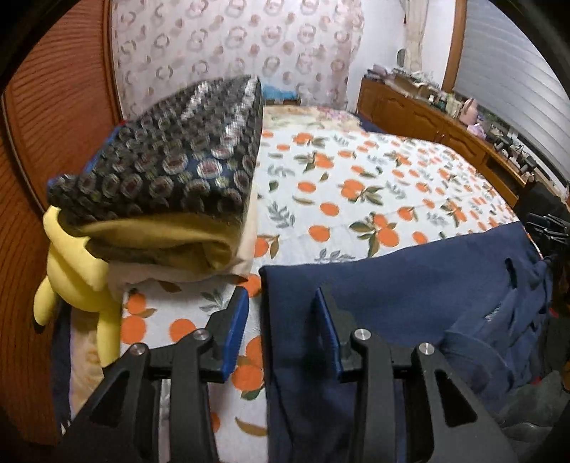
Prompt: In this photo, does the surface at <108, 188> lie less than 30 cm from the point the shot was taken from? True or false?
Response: True

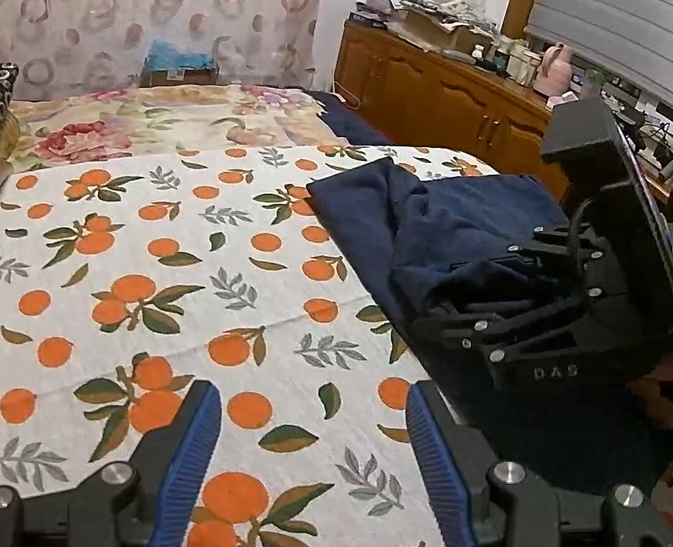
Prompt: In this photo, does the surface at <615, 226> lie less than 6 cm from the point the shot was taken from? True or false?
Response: False

